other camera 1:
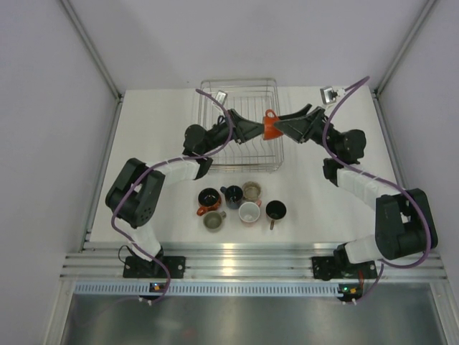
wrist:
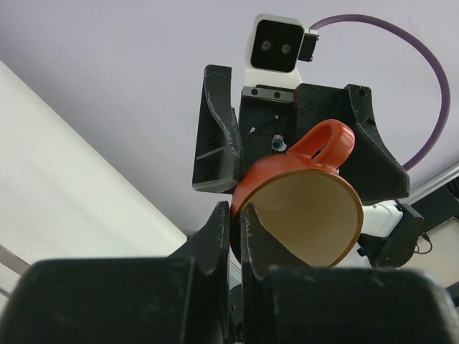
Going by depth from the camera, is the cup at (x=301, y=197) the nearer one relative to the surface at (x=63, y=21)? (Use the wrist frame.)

Yes

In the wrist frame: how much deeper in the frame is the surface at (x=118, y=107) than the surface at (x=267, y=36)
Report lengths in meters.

Roughly 0.412 meters farther from the camera.

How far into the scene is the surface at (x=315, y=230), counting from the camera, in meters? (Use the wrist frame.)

0.144 meters, roughly.

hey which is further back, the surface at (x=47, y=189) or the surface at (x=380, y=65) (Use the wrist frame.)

The surface at (x=380, y=65), it's more distant.

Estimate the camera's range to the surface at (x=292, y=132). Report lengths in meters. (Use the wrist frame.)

About 0.241 meters.

